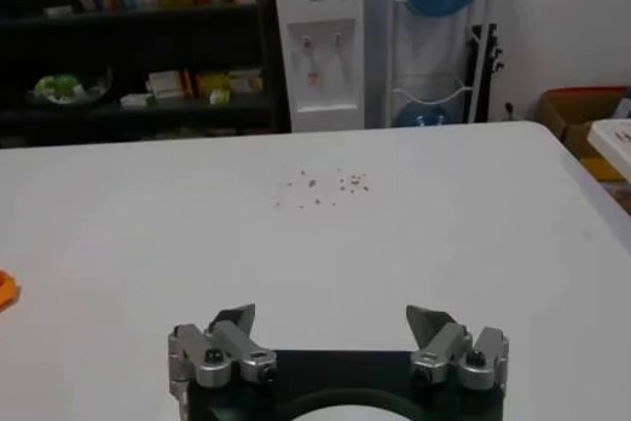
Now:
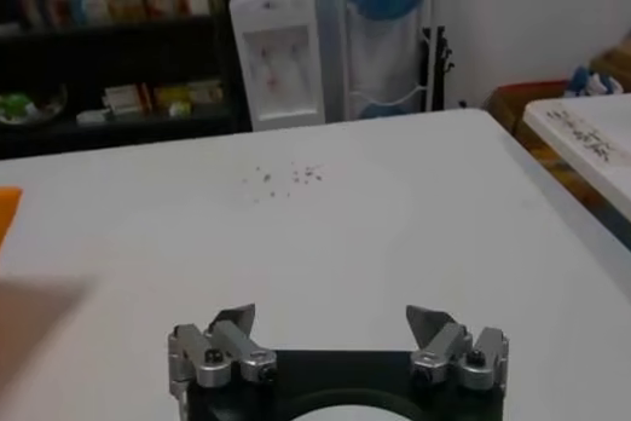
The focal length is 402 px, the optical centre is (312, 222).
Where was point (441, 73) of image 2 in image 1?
[489, 73]
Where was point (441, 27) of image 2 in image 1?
[493, 24]
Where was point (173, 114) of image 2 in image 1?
[213, 101]
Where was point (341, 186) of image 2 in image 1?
[385, 199]
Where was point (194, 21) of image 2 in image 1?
[239, 9]
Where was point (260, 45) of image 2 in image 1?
[304, 37]
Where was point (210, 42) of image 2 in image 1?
[254, 32]
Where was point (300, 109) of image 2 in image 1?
[340, 104]
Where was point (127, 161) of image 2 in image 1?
[169, 155]
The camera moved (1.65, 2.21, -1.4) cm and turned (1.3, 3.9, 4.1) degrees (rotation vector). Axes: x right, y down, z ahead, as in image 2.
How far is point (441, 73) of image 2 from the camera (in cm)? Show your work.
Same point in image 1: (489, 73)
Lens distortion: small
Without the rotation = (489, 73) rotated by (-1.3, -3.9, -4.1) degrees = (446, 76)
Parallax in x = 446 − 441 = 5 px, too small to triangulate
Depth ≈ 175.0 cm
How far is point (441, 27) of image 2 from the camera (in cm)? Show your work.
Same point in image 1: (493, 24)
Lens distortion: small
Without the rotation = (493, 24) rotated by (-1.3, -3.9, -4.1) degrees = (446, 29)
Parallax in x = 446 − 441 = 5 px, too small to triangulate
Depth ≈ 164.2 cm
